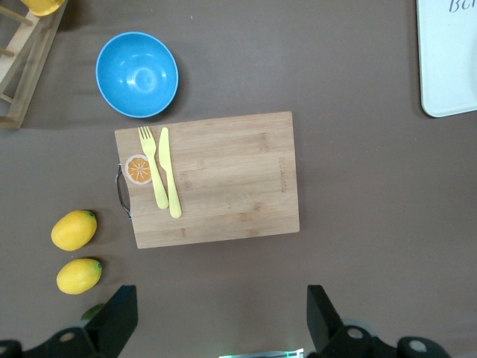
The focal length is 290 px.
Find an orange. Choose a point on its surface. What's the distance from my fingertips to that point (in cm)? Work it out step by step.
Where the fingertips would meet: at (222, 291), depth ≈ 16.4 cm
Orange: at (138, 171), depth ≈ 54.0 cm
Ahead = object depth − fingertip depth = 54.0 − 16.4 = 37.6 cm
Right of the fingertips ≈ -18.2 cm
Down from the fingertips ≈ -8.3 cm
Straight-line distance = √(ahead² + right² + down²) = √(37.6² + (-18.2)² + (-8.3)²) = 42.6 cm
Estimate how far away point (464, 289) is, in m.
0.63
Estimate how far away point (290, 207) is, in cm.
56.6
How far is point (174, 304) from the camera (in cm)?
61.9
